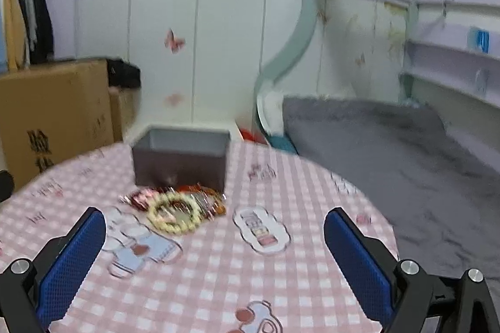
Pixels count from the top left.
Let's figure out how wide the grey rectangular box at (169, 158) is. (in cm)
13.9 cm
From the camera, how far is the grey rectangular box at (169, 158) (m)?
0.388 m
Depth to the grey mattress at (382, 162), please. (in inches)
36.2 in
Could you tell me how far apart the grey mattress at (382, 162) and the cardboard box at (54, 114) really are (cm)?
126.7 cm
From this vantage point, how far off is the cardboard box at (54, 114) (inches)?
35.1 in
